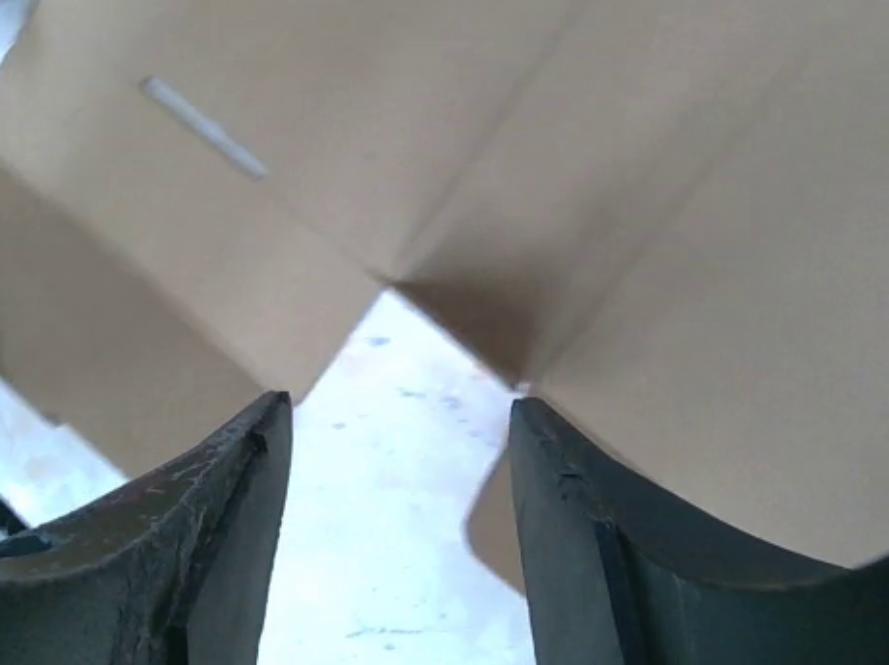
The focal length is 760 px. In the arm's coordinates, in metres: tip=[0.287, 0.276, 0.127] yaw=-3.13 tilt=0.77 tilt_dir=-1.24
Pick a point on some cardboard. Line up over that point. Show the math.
Cardboard: at (537, 85)
Going straight down, the gripper lands at: (495, 325)
Error right in the picture ≈ 0.012 m
Error up in the picture ≈ 0.078 m
Picture right, in the arm's axes = (cos(yaw), sin(yaw)) = (cos(-3.13), sin(-3.13)) = (-1.000, -0.012)
Picture up, in the arm's axes = (-sin(yaw), cos(yaw)) = (0.012, -1.000)
Move = error right × picture right + error up × picture up = 0.012 × (-1.000, -0.012) + 0.078 × (0.012, -1.000) = (-0.011, -0.078) m
Goal = tip + move = (0.287, 0.276) + (-0.011, -0.078) = (0.276, 0.198) m
Distance to move = √((-0.011)² + (-0.078)²) = 0.079 m
Lined up before the move (within 0.02 m)? 0.079 ≥ 0.02, so no
